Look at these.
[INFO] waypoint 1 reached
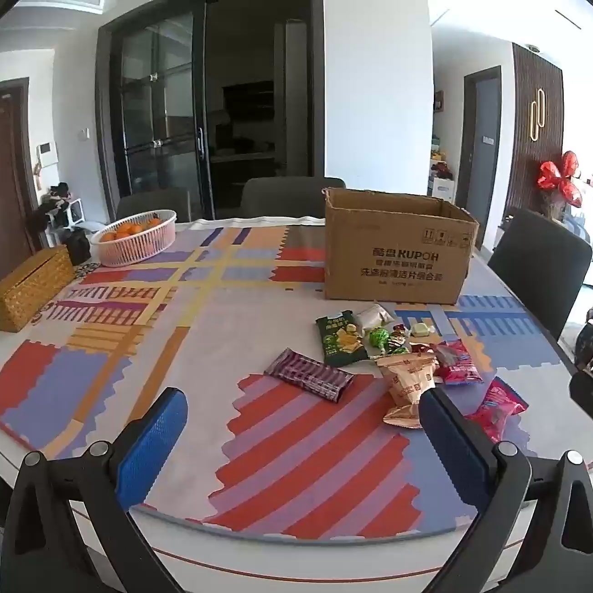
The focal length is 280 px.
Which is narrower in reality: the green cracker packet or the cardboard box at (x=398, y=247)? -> The green cracker packet.
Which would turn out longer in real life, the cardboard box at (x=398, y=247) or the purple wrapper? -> The cardboard box.
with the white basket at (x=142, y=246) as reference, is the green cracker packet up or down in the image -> Down.
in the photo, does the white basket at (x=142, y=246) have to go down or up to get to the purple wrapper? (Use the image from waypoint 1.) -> Down.
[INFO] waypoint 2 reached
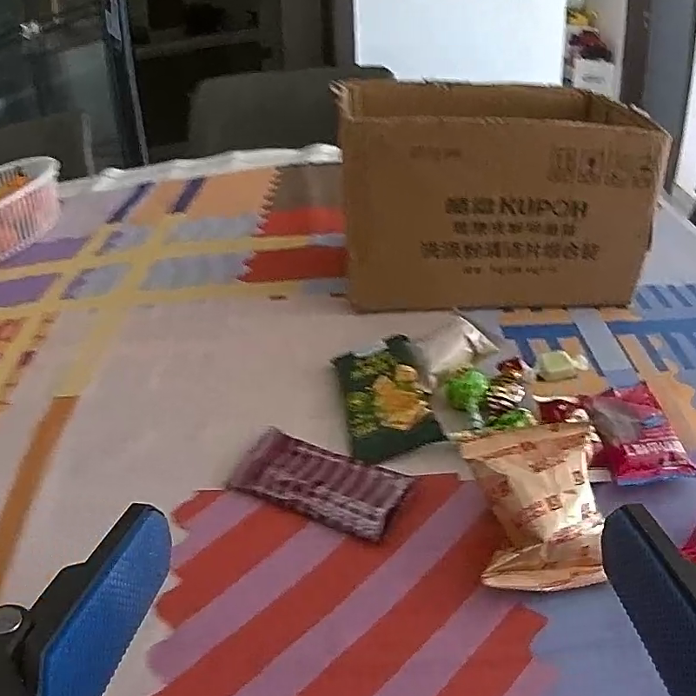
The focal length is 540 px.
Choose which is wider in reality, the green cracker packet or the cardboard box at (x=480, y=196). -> The cardboard box.
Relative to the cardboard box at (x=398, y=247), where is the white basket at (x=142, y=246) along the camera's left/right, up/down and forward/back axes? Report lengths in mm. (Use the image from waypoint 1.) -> Left by 532 mm, then up by 66 mm, then forward by 208 mm.
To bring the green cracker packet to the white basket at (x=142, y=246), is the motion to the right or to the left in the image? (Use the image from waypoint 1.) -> Left.
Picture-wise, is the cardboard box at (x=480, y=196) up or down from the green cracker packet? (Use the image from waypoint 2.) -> Up.
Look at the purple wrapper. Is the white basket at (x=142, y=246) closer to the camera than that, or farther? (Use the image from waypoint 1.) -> Farther.
